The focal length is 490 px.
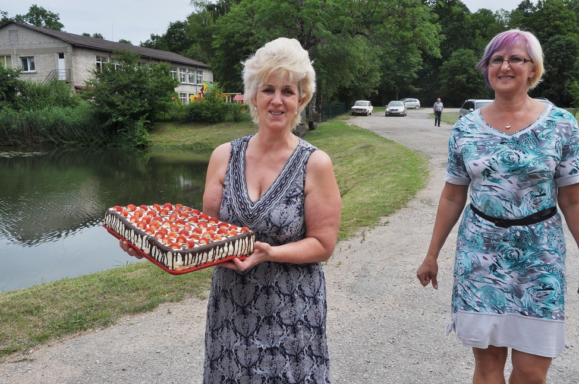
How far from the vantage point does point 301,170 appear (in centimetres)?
233

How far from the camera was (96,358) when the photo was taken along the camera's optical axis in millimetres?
3911

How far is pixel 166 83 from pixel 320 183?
1423 inches

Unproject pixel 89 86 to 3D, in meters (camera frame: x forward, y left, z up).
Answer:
(37.99, 15.61, 8.21)

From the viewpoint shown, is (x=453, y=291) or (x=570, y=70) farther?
(x=570, y=70)

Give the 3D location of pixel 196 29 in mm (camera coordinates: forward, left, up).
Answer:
(60686, 11574, 20258)

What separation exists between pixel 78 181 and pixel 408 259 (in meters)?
17.8

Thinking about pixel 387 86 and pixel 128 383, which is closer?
pixel 128 383

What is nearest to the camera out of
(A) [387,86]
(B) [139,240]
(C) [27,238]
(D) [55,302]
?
(B) [139,240]

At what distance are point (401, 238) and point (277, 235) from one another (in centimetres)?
564

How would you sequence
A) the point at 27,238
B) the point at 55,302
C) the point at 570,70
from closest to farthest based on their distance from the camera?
the point at 55,302
the point at 27,238
the point at 570,70

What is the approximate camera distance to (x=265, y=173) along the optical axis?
239 centimetres

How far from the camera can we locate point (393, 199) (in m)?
10.2

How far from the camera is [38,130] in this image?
115 ft

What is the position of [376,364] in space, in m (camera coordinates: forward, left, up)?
(3.84, -0.69, -1.36)

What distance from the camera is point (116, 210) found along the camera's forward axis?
8.18ft

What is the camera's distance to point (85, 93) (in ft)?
115

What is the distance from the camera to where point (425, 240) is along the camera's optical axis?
7441mm

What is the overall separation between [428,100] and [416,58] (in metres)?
46.8

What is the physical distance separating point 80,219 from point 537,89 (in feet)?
196

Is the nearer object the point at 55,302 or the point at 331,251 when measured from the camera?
the point at 331,251

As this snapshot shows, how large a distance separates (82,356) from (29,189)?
679 inches

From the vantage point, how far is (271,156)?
2414 mm
